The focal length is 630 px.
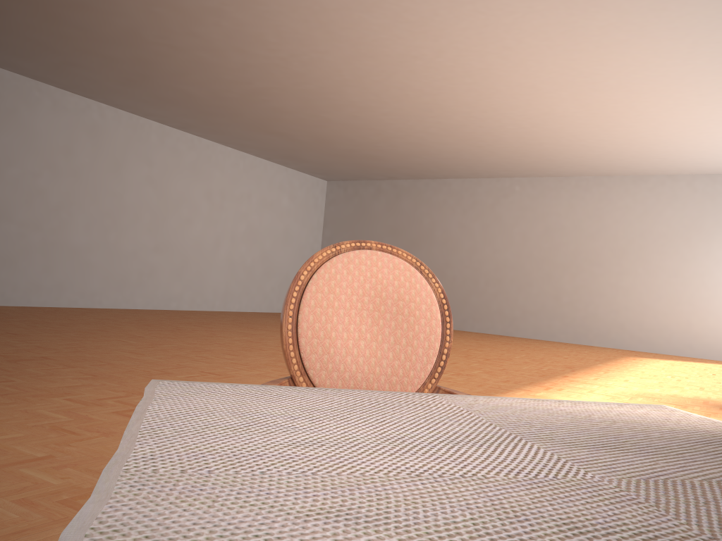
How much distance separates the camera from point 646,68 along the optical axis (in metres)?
8.08

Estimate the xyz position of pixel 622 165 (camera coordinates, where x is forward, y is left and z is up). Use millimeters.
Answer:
(13455, -5637, 2432)

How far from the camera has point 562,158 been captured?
13307 mm

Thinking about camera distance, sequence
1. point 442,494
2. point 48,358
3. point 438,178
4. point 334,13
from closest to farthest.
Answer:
1. point 442,494
2. point 48,358
3. point 334,13
4. point 438,178

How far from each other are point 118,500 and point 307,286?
38.1 inches

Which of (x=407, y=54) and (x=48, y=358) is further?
(x=407, y=54)

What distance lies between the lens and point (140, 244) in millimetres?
13166

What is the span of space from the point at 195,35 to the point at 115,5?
3.52 ft

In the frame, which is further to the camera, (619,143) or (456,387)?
(619,143)

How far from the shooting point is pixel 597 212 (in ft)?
48.3

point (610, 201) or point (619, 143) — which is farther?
point (610, 201)

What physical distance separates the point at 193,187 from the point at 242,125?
227 centimetres

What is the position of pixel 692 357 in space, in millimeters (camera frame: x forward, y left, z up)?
(13517, -7157, -1718)

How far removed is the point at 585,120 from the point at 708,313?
19.0 ft

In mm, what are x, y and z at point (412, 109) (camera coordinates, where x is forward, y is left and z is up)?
(10775, -881, 2908)

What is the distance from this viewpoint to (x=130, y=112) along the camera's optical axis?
1268 centimetres

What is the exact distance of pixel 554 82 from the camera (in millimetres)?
8889

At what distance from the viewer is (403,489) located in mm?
440

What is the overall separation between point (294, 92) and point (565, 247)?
7960mm

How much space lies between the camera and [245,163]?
15.7 meters

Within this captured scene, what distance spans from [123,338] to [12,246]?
4924 mm

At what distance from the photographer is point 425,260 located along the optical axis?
17.0m

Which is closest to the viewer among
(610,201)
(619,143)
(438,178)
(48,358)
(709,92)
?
(48,358)
